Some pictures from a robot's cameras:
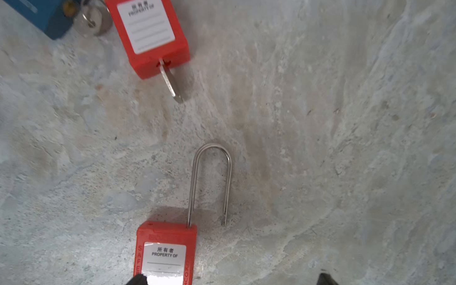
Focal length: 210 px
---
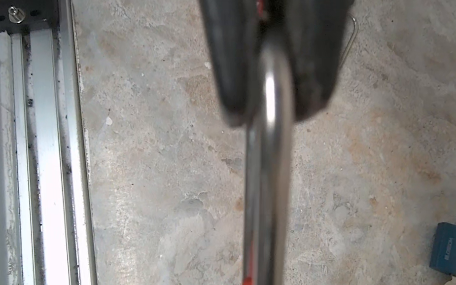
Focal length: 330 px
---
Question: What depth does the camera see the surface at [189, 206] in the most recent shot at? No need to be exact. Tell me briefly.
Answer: 31 cm.

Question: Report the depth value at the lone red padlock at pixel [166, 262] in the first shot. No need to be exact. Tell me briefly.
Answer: About 13 cm.

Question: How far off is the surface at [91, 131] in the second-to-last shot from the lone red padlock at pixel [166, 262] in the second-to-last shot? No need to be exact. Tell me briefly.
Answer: ~10 cm

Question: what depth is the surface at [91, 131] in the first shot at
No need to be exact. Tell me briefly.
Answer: Approximately 15 cm.

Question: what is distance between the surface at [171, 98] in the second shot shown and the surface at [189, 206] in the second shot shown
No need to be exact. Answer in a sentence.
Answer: The distance is about 10 cm.

